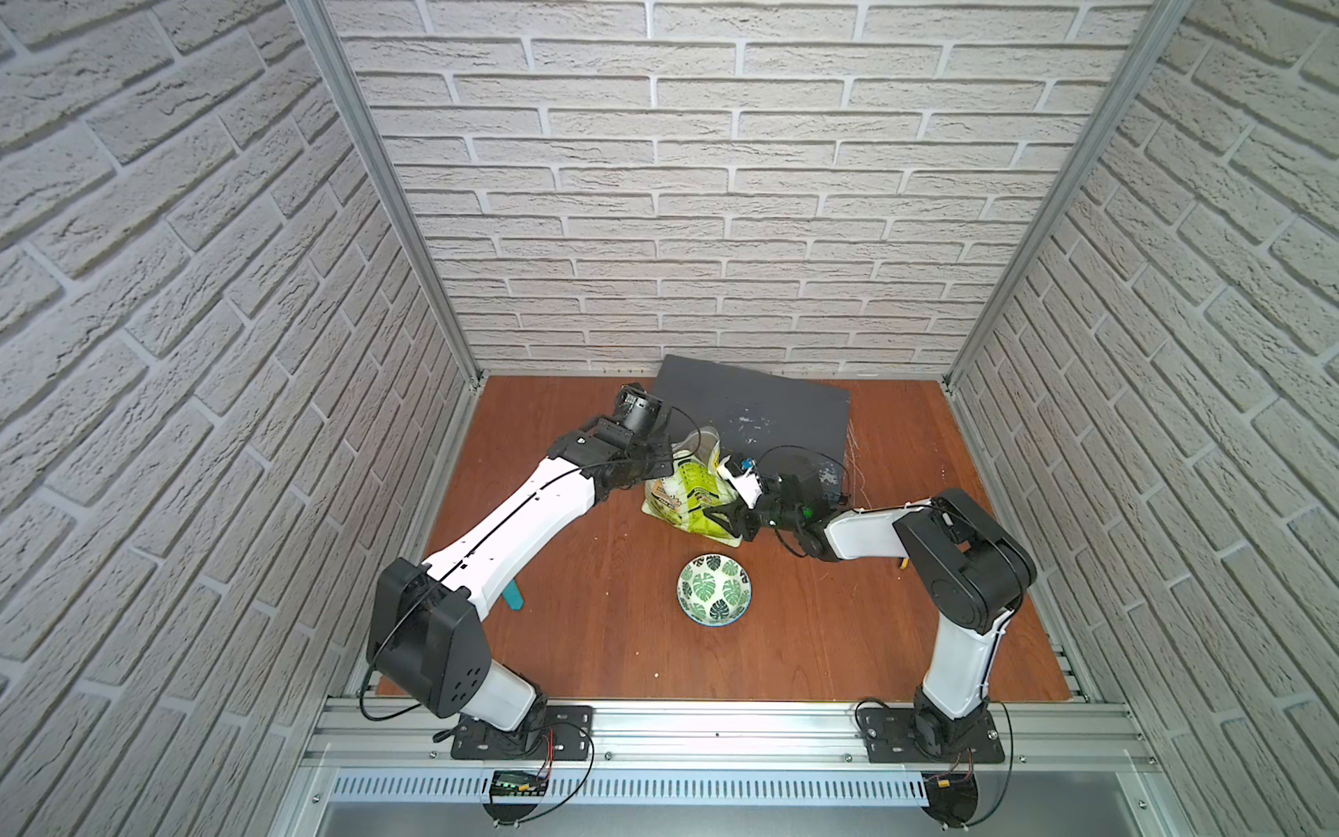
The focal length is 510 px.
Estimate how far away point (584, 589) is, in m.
0.898
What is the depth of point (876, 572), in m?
0.926
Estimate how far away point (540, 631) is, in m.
0.848
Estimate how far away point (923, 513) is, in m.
0.551
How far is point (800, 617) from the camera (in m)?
0.873
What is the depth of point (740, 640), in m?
0.846
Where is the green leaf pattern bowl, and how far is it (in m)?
(715, 590), 0.890 m
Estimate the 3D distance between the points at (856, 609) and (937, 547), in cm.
40.7
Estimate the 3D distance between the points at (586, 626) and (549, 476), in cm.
42.7
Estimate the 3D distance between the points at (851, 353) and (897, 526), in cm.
74.8
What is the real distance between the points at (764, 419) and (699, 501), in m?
0.282
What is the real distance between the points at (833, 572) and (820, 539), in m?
0.220
